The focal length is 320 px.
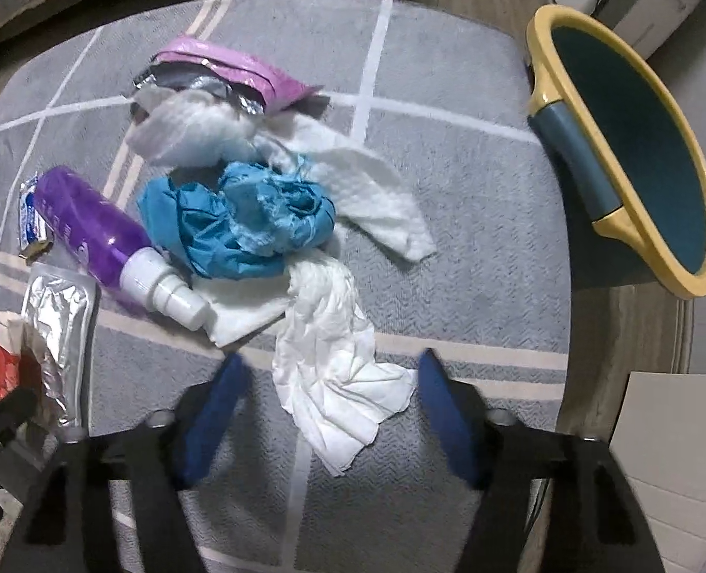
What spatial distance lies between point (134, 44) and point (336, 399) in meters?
0.27

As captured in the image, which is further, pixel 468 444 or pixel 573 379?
pixel 573 379

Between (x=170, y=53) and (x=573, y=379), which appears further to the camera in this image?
(x=573, y=379)

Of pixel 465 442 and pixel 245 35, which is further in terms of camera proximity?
pixel 245 35

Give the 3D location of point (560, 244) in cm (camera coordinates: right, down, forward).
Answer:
(10.9, -2.1, 14.0)

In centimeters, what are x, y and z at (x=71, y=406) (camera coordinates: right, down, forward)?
(-14.6, 6.5, 10.8)

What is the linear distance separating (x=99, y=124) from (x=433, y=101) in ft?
0.67

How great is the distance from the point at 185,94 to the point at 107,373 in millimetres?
135

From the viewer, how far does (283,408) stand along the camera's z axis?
0.12 m

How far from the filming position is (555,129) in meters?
0.13

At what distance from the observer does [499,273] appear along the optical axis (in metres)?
0.14

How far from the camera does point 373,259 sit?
5.22 inches

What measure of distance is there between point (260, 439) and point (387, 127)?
0.15 metres

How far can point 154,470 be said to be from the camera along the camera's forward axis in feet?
0.17

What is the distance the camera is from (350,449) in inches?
4.62

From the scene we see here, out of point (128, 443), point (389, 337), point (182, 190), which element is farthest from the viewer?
point (389, 337)

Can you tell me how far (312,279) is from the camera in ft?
0.38

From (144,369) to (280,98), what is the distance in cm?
13.5

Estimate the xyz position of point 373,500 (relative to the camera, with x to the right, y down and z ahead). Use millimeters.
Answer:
(11, 95, 117)

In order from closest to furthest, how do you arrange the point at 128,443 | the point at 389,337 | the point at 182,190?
the point at 128,443 < the point at 182,190 < the point at 389,337

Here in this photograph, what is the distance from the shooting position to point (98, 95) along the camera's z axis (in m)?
0.13

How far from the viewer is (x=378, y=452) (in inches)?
4.78

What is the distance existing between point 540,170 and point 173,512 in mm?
200
